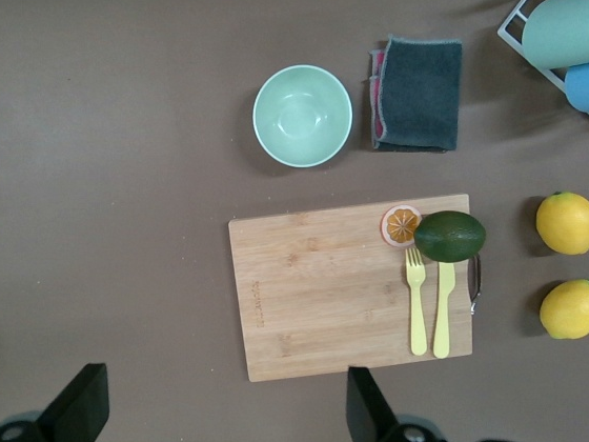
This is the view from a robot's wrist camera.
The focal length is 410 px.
How far is the wooden cutting board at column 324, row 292 from the end effector fingertips? A rough figure will do.
Answer:
~16 in
gripper to the orange slice: go left or go right?
Answer:
Right
